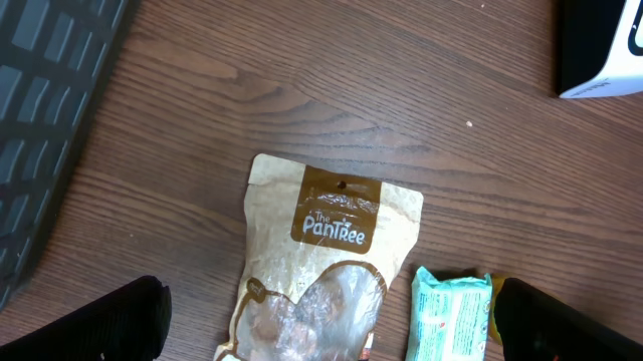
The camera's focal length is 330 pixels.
tip-to-packet @ x=452, y=302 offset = Right: 11.6 centimetres / down: 15.2 centimetres / forward: 14.2 centimetres.
end effector tip to the Pantree pouch @ x=334, y=222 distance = 17.5 centimetres.
